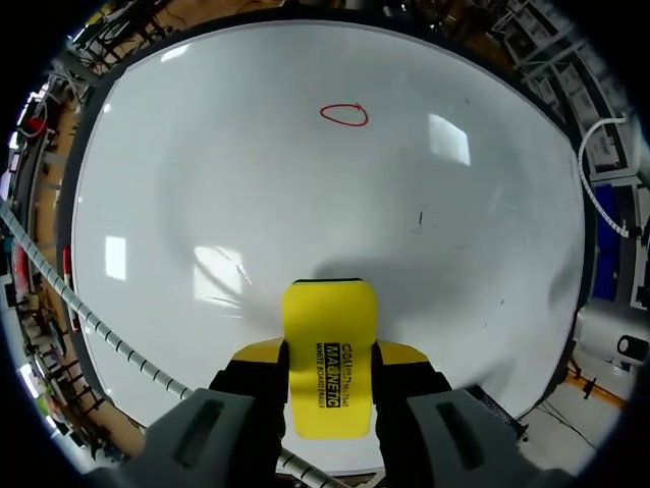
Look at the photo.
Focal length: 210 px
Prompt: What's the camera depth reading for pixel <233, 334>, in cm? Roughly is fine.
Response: About 16 cm

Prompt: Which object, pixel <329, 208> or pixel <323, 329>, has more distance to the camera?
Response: Pixel <329, 208>

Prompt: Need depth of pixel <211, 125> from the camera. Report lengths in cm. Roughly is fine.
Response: About 15 cm

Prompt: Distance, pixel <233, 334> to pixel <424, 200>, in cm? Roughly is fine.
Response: About 19 cm

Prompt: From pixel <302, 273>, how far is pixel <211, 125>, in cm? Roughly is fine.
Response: About 15 cm

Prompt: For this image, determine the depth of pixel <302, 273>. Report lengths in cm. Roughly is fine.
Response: About 16 cm

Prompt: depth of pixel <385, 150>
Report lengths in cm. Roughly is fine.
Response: About 16 cm

